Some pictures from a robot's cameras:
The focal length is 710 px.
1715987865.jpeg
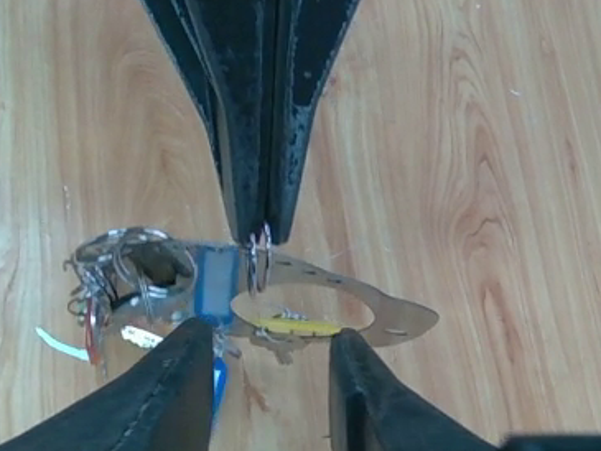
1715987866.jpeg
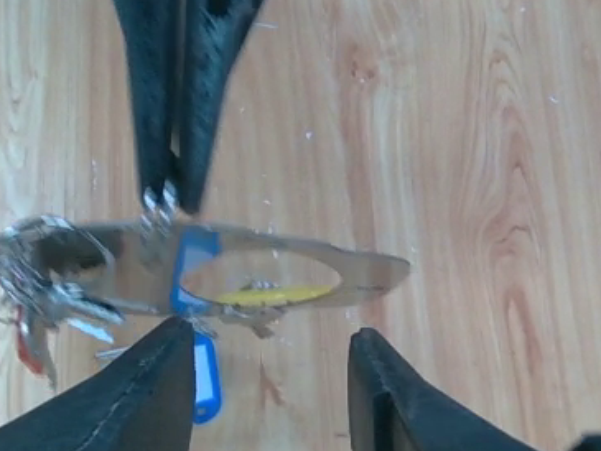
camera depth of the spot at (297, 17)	17 inches
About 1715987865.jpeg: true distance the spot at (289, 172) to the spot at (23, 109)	11 inches
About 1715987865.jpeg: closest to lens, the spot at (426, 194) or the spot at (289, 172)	the spot at (289, 172)
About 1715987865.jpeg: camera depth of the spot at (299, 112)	5 inches
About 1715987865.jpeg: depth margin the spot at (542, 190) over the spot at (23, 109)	3 inches
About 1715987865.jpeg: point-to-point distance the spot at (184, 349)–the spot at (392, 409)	2 inches
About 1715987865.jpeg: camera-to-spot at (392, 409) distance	4 inches
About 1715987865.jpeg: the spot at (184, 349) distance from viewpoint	5 inches
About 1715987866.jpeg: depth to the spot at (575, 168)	18 inches
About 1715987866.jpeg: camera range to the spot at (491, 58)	18 inches
